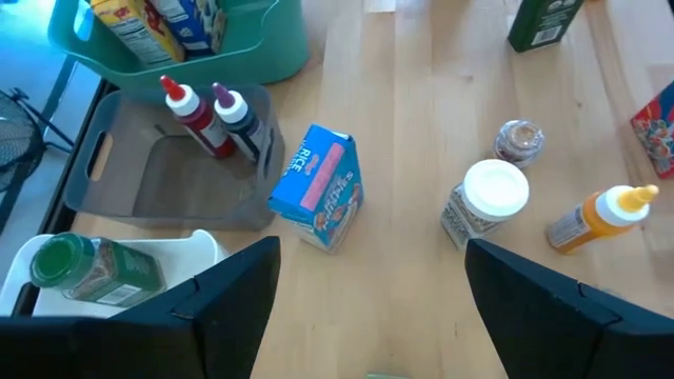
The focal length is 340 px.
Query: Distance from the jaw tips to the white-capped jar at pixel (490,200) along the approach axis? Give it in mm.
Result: 129 millimetres
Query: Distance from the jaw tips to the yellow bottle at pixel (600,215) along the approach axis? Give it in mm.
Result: 134 millimetres
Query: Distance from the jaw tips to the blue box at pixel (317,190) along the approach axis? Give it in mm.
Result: 135 millimetres
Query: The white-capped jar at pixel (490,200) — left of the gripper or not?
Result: no
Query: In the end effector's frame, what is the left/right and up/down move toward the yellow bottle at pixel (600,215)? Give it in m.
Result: right: 0.183 metres, down: 0.046 metres
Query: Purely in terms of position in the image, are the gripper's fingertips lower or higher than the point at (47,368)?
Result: higher
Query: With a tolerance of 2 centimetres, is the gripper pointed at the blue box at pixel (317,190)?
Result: no
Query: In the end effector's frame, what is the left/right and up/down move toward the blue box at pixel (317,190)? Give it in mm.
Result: left: 27 millimetres, down: 26 millimetres
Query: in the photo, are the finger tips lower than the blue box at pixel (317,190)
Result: yes
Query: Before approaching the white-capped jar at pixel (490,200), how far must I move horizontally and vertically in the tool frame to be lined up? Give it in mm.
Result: right: 96 millimetres, down: 32 millimetres
